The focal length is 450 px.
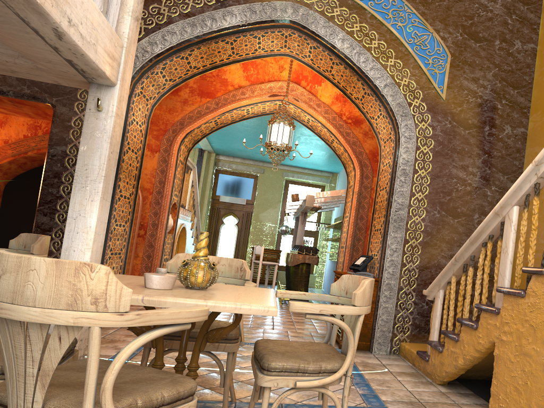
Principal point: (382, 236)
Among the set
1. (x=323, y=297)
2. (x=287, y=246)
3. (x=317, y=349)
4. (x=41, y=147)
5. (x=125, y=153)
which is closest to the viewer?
(x=317, y=349)

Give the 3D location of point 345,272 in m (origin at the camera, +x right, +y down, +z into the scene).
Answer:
(-0.58, 0.59, 7.36)

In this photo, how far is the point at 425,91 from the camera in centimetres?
667

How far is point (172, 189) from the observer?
29.2 feet

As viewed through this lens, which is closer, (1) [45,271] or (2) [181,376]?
(1) [45,271]

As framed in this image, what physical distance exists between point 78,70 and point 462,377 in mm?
4897

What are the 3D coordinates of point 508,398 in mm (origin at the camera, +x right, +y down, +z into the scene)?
(1040, 1290, 3609)

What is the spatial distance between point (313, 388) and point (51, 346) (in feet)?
4.53

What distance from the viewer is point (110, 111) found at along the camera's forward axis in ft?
12.2

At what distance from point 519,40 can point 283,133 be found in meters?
4.25

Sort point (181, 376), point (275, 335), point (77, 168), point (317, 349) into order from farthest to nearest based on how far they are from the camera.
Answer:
point (275, 335) > point (77, 168) > point (317, 349) > point (181, 376)

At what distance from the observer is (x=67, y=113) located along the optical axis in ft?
18.2

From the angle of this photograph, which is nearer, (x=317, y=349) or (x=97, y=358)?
(x=97, y=358)

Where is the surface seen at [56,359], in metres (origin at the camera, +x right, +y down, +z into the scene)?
(-1.11, 0.42, 1.55)

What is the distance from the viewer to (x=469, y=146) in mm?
6824

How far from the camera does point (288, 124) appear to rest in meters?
8.34

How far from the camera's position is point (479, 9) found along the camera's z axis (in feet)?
22.7

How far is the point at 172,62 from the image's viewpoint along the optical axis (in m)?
6.15

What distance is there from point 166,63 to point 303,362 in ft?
17.1

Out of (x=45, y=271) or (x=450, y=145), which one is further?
(x=450, y=145)

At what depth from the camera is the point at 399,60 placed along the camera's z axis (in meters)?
6.58

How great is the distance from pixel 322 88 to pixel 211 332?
768 cm

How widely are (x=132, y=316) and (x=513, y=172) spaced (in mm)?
6260
